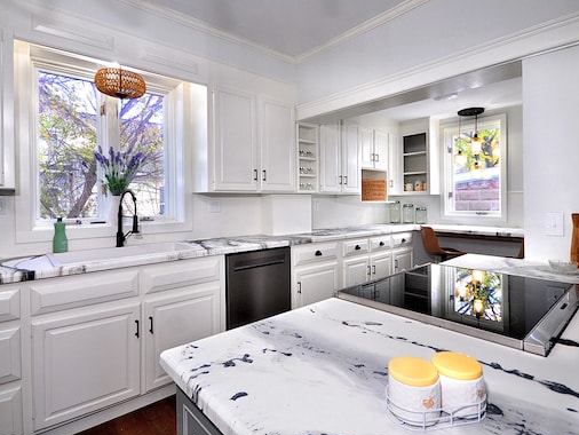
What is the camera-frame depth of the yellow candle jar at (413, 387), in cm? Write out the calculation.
Opposite edges: (414, 356), (414, 426)
Real size across the view ≈ 11.5 cm
Size in pixels = 426 − 356 = 70 px
Focal length ≈ 330 px
Distance from the camera = focal length × real size / size in pixels = 330 × 11.5 / 70 = 54.2 cm
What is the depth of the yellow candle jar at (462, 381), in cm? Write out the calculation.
Opposite edges: (458, 352), (458, 418)
Real size across the view ≈ 11.0 cm
Size in pixels = 418 − 352 = 66 px
Distance from the camera = focal length × real size / size in pixels = 330 × 11.0 / 66 = 55.0 cm
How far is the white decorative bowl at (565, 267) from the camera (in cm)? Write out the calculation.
Opposite edges: (549, 265), (578, 268)
Real size across the view ≈ 14.2 cm
Size in pixels = √((578 − 549)² + (268 − 265)²) = 29 px
Distance from the camera = focal length × real size / size in pixels = 330 × 14.2 / 29 = 161.6 cm
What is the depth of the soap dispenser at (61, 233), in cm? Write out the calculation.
Opposite edges: (60, 217), (60, 253)
Real size across the view ≈ 23.0 cm
Size in pixels = 253 − 217 = 36 px
Distance from the camera = focal length × real size / size in pixels = 330 × 23.0 / 36 = 210.8 cm
